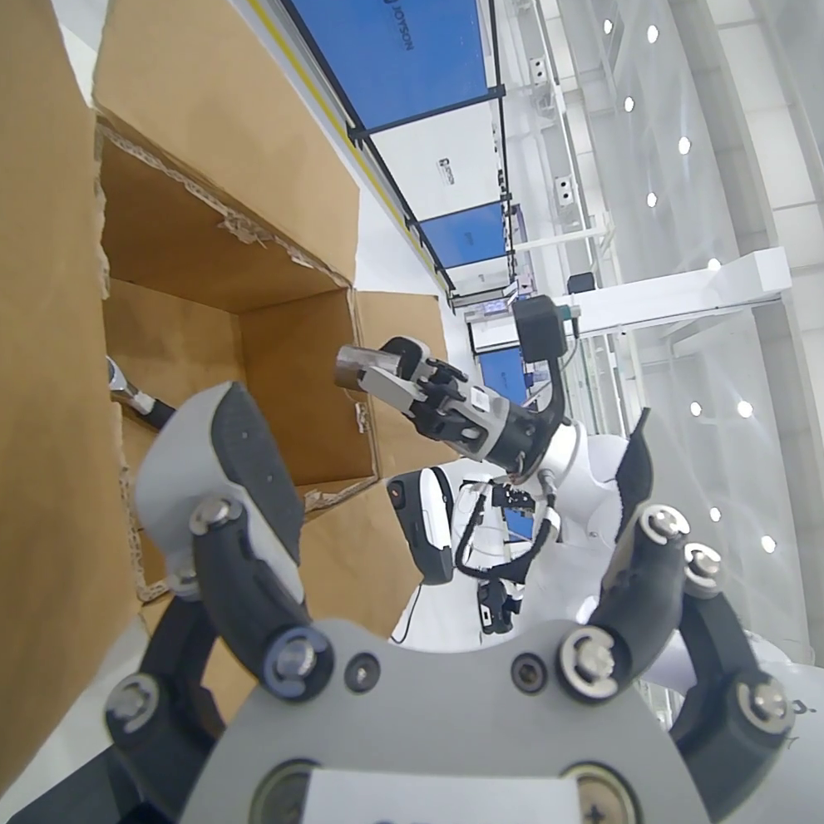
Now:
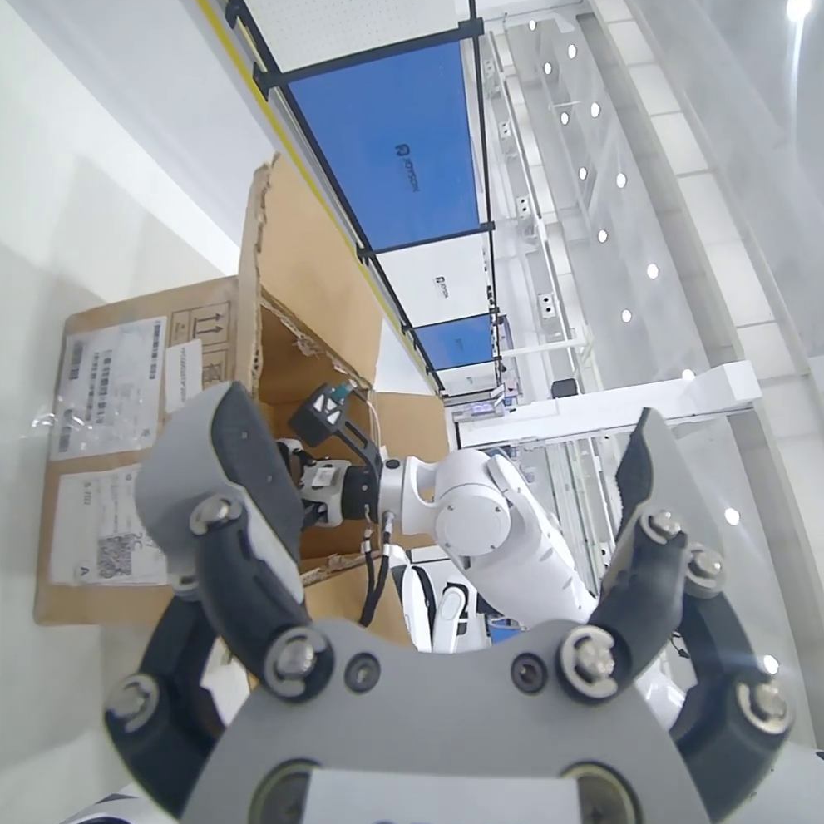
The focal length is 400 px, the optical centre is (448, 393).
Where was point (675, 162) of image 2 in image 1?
[716, 10]
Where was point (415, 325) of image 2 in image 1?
[420, 218]
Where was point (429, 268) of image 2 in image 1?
[431, 149]
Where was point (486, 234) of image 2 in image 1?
[495, 103]
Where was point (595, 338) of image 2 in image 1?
[616, 226]
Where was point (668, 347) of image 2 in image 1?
[696, 234]
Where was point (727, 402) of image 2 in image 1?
[754, 293]
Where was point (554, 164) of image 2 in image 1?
[574, 15]
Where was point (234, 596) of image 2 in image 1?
on the gripper
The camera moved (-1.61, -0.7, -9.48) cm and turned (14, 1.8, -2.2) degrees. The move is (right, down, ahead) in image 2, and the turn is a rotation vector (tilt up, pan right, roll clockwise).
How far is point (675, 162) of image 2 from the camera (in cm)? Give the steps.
In image 1: (716, 10)
Lens distortion: too large to triangulate
Estimated depth ≈ 510.1 cm
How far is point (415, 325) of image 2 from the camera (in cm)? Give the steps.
In image 1: (420, 218)
Lens distortion: small
Corrected for the turn = (420, 218) rotated by (-14, -1.8, 2.2) degrees = (414, 324)
Shift in x = 414 - 415 = -1 px, too small to triangulate
Estimated depth ≈ 441.8 cm
